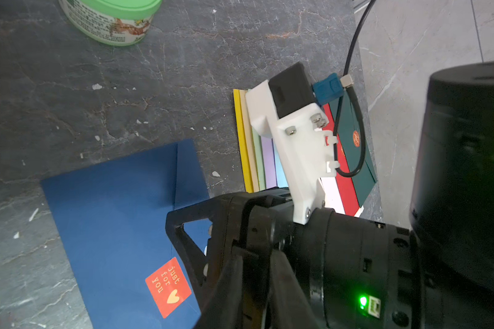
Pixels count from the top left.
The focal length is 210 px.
required lateral move for the navy envelope near x=111, y=201:
Left
TCP advance needed to reach the navy envelope near x=111, y=201:
6.3 cm
